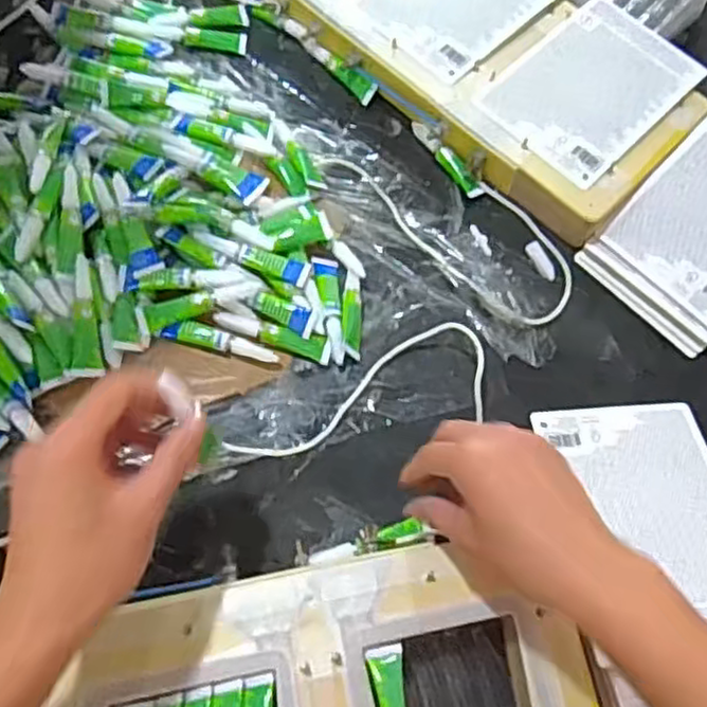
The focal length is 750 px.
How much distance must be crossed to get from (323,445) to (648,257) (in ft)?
0.906

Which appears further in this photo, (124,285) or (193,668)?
(124,285)

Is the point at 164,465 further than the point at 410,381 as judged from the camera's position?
No

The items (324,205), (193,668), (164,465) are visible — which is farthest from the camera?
(324,205)

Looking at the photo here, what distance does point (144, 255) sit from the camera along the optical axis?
514mm

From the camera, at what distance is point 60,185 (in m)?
0.528

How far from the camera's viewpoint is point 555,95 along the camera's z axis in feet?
1.887

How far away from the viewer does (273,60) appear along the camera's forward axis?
63.1 cm

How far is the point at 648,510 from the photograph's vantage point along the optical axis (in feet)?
1.518

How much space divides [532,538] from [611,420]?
18.1cm

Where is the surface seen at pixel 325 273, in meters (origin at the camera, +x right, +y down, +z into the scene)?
(-0.020, -0.057, 0.538)

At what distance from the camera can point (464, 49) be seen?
0.592 meters

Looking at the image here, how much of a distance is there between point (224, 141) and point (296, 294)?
137 mm

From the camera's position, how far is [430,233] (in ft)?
1.866

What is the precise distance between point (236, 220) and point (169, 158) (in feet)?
0.243

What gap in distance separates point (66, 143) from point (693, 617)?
0.500 meters

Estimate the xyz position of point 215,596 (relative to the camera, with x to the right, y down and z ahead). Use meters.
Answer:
(-0.076, 0.134, 0.425)

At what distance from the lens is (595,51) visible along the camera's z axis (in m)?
0.589

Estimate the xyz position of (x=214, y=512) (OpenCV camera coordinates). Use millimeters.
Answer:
(-86, 99, 478)

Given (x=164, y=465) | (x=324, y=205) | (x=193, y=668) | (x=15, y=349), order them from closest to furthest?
(x=164, y=465)
(x=193, y=668)
(x=15, y=349)
(x=324, y=205)

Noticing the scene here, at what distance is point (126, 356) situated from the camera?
0.503 meters

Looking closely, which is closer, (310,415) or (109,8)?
(310,415)

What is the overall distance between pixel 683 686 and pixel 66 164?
492 millimetres
